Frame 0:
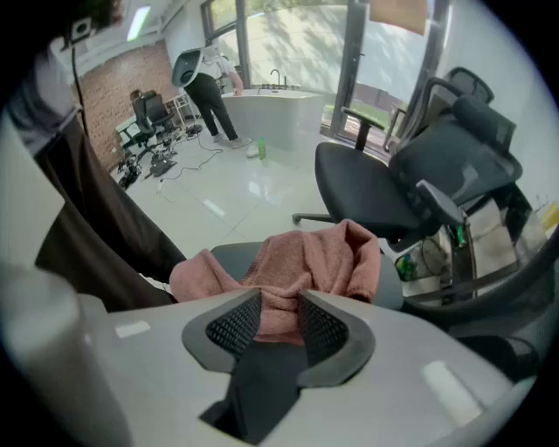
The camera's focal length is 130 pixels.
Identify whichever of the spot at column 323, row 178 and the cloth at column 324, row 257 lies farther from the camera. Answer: the spot at column 323, row 178
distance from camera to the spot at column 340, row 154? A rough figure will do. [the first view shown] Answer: around 546 millimetres
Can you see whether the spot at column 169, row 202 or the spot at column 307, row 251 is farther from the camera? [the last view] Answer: the spot at column 169, row 202
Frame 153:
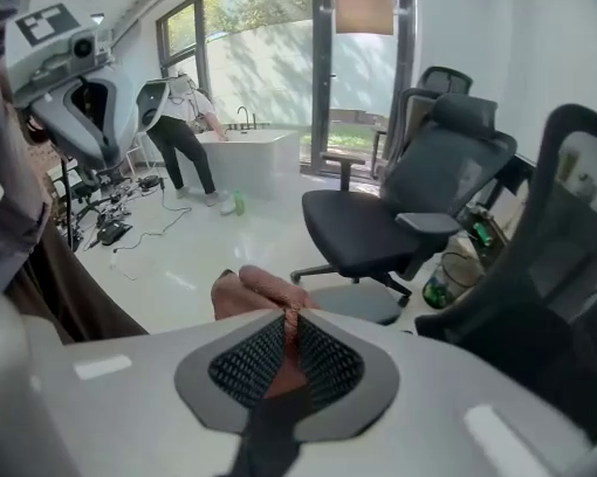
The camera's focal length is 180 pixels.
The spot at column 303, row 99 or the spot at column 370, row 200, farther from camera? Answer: the spot at column 303, row 99
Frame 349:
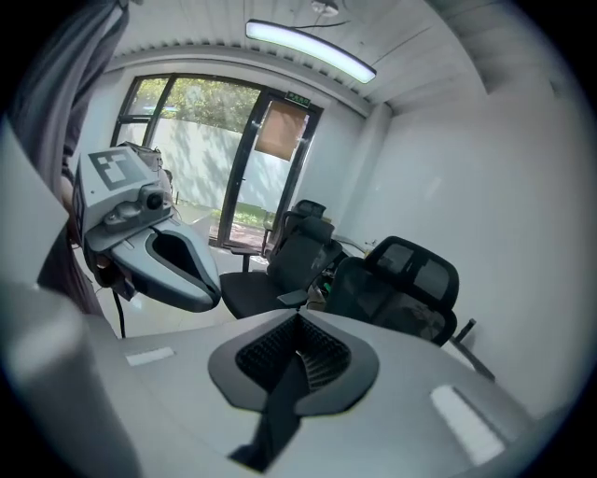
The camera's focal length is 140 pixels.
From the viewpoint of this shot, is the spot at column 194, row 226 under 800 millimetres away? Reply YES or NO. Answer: NO
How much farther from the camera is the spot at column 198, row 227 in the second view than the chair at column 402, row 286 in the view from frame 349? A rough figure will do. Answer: 932 millimetres
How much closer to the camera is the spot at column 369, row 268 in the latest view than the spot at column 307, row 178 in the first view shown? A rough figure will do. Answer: 653 millimetres
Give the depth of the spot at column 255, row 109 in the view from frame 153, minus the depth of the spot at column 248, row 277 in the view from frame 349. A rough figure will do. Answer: 841 millimetres
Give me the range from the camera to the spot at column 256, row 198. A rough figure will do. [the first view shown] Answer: around 1025 millimetres
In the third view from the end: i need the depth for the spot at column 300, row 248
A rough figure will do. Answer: around 123 millimetres
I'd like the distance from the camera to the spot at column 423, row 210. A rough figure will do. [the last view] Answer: around 1049 millimetres
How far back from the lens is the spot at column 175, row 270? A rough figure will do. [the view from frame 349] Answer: around 104 millimetres
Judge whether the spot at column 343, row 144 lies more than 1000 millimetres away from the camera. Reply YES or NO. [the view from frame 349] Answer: YES
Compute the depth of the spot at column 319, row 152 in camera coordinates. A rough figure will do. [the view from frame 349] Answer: around 1888 millimetres
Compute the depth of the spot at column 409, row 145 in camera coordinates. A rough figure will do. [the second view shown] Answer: around 796 millimetres
